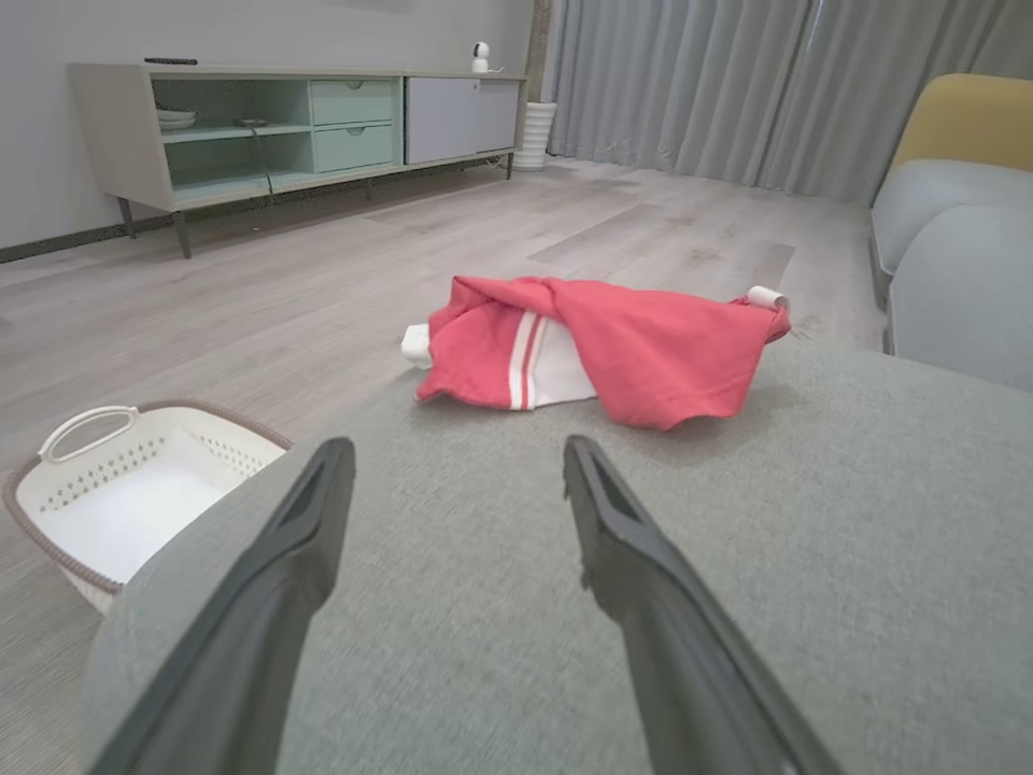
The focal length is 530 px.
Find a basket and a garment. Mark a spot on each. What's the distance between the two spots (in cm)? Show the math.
Basket: at (133, 466), depth ≈ 73.9 cm
Garment: at (545, 340), depth ≈ 33.2 cm
Gap in the image plane ≈ 53.0 cm
Depth gap = 73.9 - 33.2 = 40.7 cm
Total distance = √(gap in the image plane² + depth gap²) = √(53.0² + 40.7²) = 66.8 cm
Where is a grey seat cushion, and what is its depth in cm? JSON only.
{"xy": [899, 515], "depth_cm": 23.3}
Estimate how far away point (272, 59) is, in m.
1.924
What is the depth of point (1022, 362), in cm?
54.4
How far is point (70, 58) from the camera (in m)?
1.438
